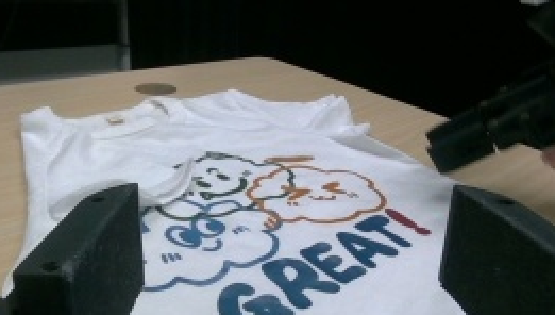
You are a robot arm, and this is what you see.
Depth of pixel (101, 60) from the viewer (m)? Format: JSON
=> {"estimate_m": 2.091}
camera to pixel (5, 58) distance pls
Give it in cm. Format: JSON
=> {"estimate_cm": 182.6}
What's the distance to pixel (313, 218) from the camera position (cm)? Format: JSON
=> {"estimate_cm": 31.8}
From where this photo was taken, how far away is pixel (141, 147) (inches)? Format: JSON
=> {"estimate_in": 15.2}
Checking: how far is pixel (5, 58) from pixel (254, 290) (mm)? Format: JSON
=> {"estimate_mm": 1978}
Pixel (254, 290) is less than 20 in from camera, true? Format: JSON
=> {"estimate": true}
